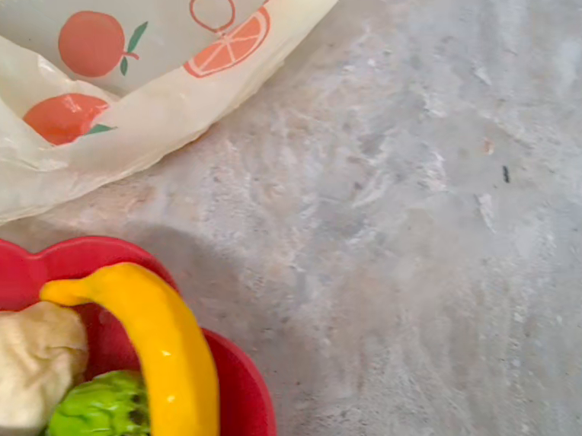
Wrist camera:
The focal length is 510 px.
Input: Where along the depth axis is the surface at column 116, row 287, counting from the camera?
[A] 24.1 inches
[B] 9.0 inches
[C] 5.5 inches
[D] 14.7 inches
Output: B
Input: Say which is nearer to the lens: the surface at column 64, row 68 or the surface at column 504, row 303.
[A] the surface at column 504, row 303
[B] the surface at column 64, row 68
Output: A
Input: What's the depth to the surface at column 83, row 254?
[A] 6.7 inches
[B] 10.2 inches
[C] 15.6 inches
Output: B
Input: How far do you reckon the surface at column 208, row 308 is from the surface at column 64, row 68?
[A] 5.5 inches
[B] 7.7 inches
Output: B
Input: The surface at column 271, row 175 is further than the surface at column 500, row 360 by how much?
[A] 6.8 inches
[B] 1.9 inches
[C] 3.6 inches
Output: B
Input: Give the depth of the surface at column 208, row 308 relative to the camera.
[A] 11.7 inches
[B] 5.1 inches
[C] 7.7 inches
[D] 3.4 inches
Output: A
